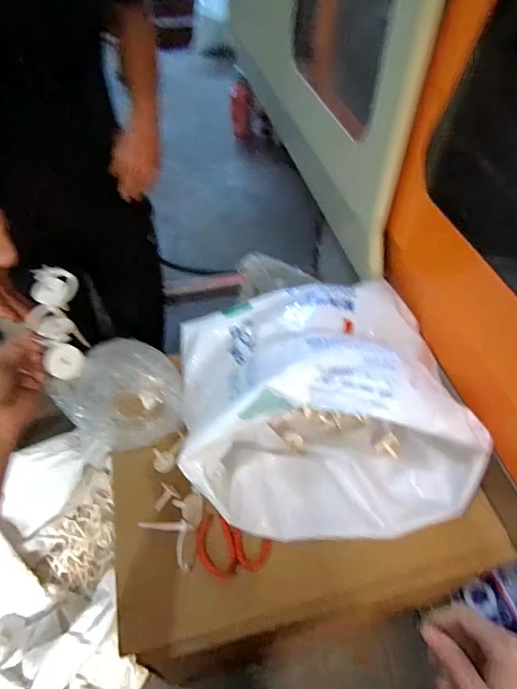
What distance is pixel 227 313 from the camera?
758 millimetres

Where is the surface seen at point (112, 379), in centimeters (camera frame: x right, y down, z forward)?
(-24.2, 5.8, 70.1)

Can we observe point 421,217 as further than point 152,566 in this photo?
Yes

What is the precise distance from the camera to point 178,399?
0.72 meters

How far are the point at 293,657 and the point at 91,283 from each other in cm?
114.9

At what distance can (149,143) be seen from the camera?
35.40 inches

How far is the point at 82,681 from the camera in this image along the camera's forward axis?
1.06 metres

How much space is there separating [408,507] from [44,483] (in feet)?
3.47

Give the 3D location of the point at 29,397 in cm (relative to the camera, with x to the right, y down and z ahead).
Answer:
(-23.4, 5.4, 43.3)

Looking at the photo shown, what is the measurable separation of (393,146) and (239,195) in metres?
2.25

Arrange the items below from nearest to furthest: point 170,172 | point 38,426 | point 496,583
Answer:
point 496,583 → point 38,426 → point 170,172

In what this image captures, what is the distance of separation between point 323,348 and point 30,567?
3.635 ft

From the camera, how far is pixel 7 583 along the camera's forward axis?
1138 mm

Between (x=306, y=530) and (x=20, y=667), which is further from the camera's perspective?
(x=20, y=667)

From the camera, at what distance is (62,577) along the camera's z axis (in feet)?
3.83

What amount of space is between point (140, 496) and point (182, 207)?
7.463 ft

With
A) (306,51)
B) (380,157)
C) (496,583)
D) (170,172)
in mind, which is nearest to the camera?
(380,157)

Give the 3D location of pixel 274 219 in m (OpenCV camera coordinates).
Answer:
(0.104, -0.830, 2.814)

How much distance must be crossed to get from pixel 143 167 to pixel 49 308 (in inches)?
20.79

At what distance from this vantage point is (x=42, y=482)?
1.25m

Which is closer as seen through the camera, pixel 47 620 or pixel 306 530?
pixel 306 530

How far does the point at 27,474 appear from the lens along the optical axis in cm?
123.3

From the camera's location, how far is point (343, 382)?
1.766 feet
